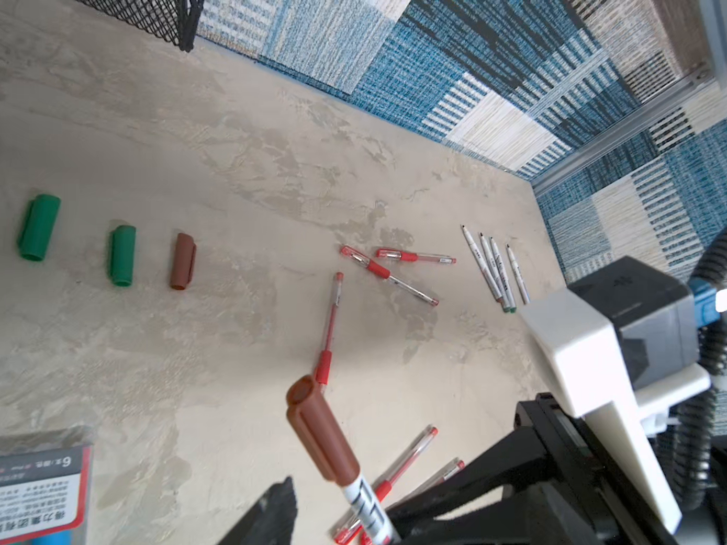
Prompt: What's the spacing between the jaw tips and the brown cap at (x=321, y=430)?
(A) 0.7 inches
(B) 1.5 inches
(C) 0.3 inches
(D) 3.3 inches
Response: (B)

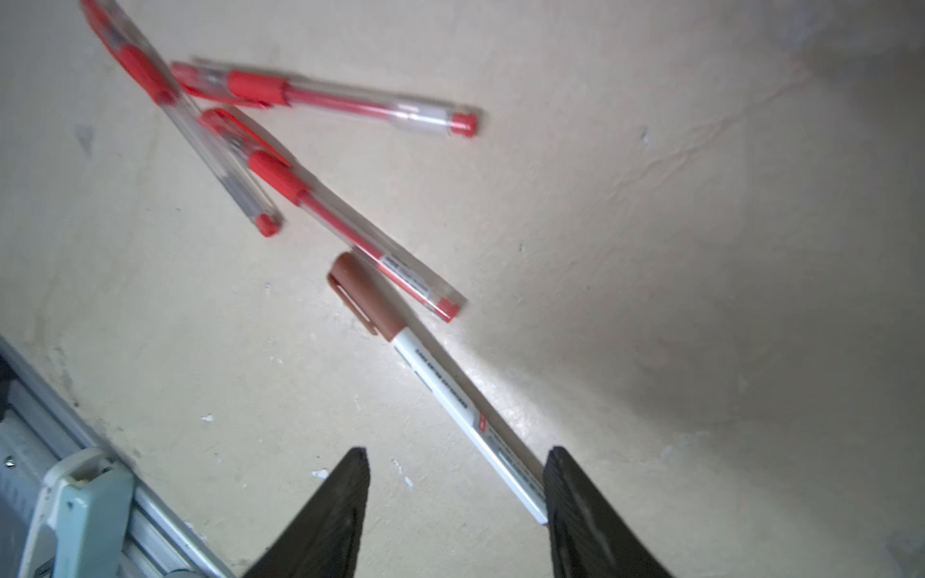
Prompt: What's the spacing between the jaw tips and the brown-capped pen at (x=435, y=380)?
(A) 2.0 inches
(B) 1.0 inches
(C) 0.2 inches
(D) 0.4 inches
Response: (A)

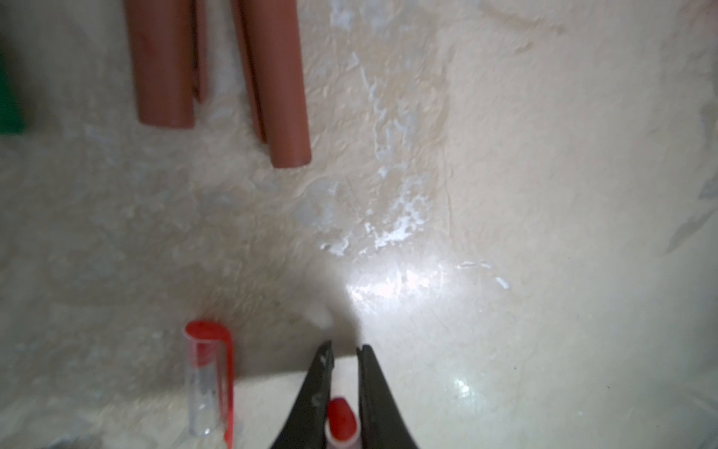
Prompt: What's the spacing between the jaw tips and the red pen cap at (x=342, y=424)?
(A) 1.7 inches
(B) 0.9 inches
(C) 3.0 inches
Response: (B)

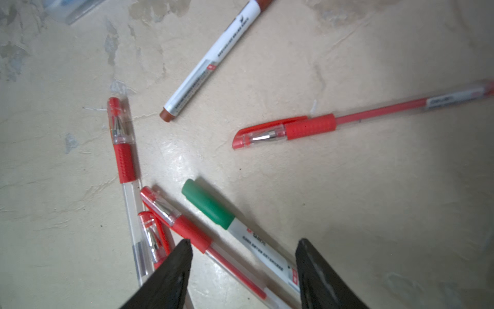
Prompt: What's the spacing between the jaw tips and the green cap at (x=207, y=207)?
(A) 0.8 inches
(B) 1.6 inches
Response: (B)

